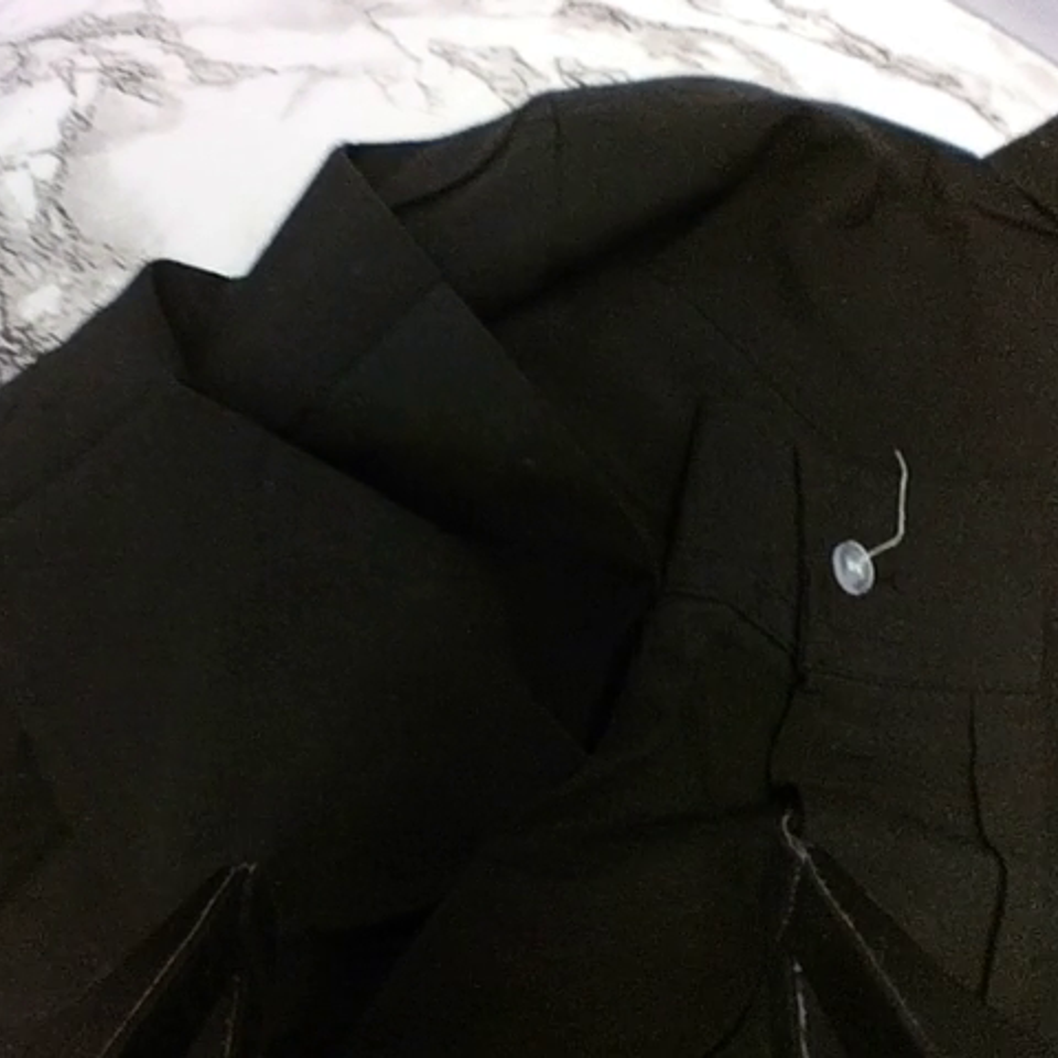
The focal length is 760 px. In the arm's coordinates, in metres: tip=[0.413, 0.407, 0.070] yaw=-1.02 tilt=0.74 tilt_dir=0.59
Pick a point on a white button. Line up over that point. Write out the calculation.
White button: pixel (851, 560)
Spot straight below the gripper: (505, 869)
Error right in the picture ≈ 0.075 m
Error up in the picture ≈ 0.059 m
Picture right, in the arm's axes = (cos(yaw), sin(yaw)) = (cos(-1.02), sin(-1.02)) = (0.523, -0.852)
Picture up, in the arm's axes = (-sin(yaw), cos(yaw)) = (0.852, 0.523)
Move = error right × picture right + error up × picture up = 0.075 × (0.523, -0.852) + 0.059 × (0.852, 0.523) = (0.089, -0.033) m
New position = tip + move = (0.413, 0.407) + (0.089, -0.033) = (0.502, 0.374) m
Distance to move = √(0.089² + (-0.033)²) = 0.095 m
Lined up before the move (within 0.02 m)? 0.095 ≥ 0.02, so no
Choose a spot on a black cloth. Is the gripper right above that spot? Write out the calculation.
Black cloth: pixel (366, 666)
Spot straight below the gripper: (505, 869)
Error right in the picture ≈ -0.024 m
Error up in the picture ≈ 0.037 m
Picture right, in the arm's axes = (cos(yaw), sin(yaw)) = (cos(-1.02), sin(-1.02)) = (0.523, -0.852)
Picture up, in the arm's axes = (-sin(yaw), cos(yaw)) = (0.852, 0.523)
Move = error right × picture right + error up × picture up = -0.024 × (0.523, -0.852) + 0.037 × (0.852, 0.523) = (0.019, 0.040) m
New position = tip + move = (0.413, 0.407) + (0.019, 0.040) = (0.432, 0.447) m
Distance to move = √(0.019² + 0.040²) = 0.044 m
Lined up (within 0.02 m)? 0.044 ≥ 0.02, so no
